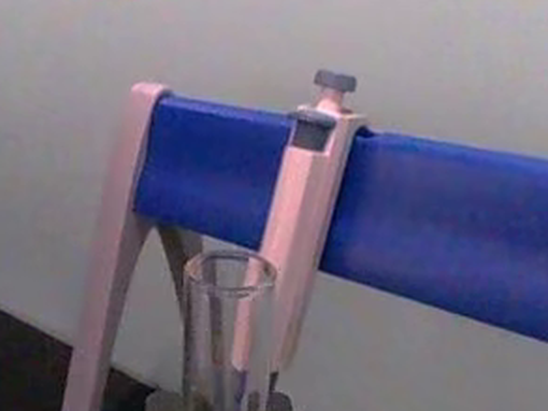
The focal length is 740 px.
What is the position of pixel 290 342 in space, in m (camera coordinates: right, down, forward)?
(0.007, 0.062, 0.337)

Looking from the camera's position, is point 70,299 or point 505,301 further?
point 70,299

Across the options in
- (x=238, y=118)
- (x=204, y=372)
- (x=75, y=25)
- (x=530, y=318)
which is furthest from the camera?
(x=75, y=25)

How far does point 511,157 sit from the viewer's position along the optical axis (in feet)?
1.01

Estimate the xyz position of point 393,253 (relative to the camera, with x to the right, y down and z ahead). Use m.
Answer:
(0.051, 0.020, 0.327)

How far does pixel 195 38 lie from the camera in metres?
0.52

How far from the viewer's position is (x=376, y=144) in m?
0.34

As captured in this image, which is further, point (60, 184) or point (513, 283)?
point (60, 184)

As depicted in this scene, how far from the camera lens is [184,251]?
0.46 metres

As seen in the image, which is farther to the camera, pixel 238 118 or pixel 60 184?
pixel 60 184

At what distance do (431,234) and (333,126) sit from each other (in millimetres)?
61

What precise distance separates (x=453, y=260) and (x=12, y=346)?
1.554 ft

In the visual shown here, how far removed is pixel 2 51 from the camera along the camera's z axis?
637 mm

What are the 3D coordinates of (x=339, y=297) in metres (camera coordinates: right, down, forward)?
(0.042, 0.061, 0.498)

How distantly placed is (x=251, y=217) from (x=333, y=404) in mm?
206

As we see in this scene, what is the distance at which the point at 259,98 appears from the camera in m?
0.50

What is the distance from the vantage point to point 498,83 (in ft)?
1.35

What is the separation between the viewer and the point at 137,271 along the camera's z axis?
606 mm

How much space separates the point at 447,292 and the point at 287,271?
0.218 ft

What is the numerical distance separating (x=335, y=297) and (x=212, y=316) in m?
0.37

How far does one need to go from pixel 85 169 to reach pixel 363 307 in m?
0.27

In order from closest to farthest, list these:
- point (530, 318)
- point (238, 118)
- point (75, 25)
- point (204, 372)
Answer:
1. point (204, 372)
2. point (530, 318)
3. point (238, 118)
4. point (75, 25)

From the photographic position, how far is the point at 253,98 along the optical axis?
0.50m
